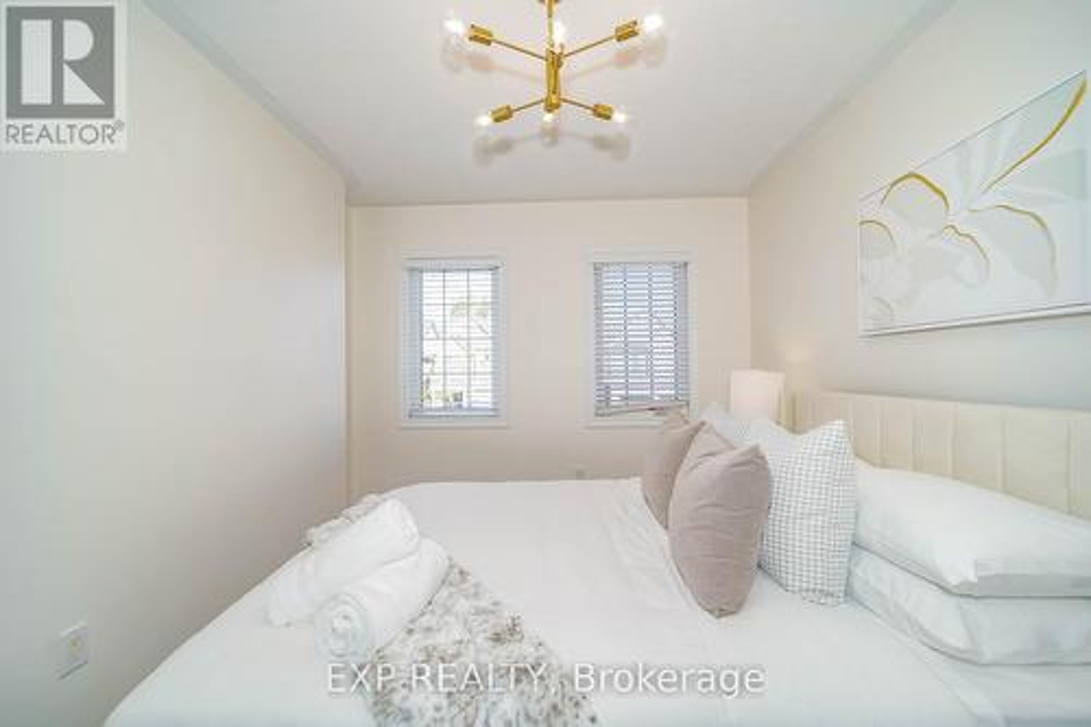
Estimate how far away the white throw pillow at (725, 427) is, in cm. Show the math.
Edges: (705, 407), (749, 444)
True span ≈ 25.9 cm
Span in the image = √((749 − 705)² + (444 − 407)²) = 57 px
Focal length ≈ 420 px
Depth = focal length × true span ÷ span in the image = 420 × 25.9 ÷ 57 = 190.8 cm
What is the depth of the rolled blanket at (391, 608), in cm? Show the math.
Edges: (323, 651), (448, 554)
True span ≈ 36.0 cm
Span in the image = √((448 − 323)² + (651 − 554)²) = 158 px
Depth = focal length × true span ÷ span in the image = 420 × 36.0 ÷ 158 = 95.7 cm
